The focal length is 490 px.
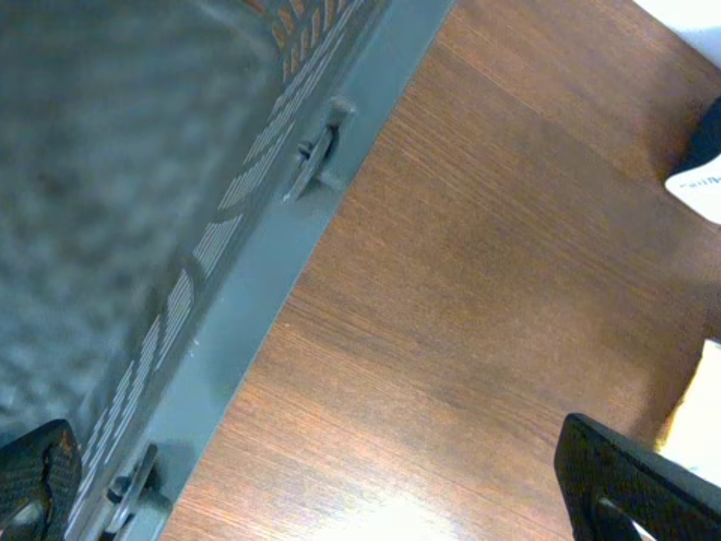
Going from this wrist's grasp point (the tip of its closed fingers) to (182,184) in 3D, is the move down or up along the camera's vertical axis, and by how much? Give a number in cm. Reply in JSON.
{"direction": "up", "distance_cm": 10.0}

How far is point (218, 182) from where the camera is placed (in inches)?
14.56

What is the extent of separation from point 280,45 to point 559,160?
27.7 cm

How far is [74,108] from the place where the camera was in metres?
0.341

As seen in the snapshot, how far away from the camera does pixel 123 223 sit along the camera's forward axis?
351 mm

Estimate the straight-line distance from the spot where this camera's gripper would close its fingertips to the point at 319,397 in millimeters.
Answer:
328

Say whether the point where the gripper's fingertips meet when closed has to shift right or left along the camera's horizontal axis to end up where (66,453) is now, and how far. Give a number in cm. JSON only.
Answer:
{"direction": "left", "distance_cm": 4.7}

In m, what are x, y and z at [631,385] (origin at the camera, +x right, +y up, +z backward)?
(0.267, -0.114, -0.503)

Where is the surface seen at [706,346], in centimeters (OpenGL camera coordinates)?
(33.6, -7.4, -49.9)

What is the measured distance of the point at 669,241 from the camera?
511 mm

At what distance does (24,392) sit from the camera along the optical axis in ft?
1.098

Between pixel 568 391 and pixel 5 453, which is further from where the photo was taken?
pixel 568 391

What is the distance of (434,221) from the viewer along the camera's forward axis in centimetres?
43.9

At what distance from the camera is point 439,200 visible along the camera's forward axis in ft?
1.444

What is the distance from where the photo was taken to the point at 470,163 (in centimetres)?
44.8

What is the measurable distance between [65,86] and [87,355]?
7.83 inches

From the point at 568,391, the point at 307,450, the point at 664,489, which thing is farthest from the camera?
the point at 568,391

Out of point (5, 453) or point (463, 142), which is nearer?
point (5, 453)

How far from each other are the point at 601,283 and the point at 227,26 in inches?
16.10

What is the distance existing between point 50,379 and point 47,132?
0.181m

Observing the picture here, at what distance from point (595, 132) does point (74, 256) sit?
0.473 metres

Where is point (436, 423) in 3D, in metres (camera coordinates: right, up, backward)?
(0.067, -0.137, -0.445)

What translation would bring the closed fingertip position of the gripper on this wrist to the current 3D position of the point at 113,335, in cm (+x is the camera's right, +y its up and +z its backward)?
(-17.6, -1.5, -25.6)

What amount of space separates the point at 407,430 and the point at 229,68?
1.109ft

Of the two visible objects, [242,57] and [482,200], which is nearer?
[242,57]

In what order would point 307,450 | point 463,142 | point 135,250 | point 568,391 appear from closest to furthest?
1. point 135,250
2. point 307,450
3. point 463,142
4. point 568,391

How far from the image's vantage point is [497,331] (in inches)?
18.09
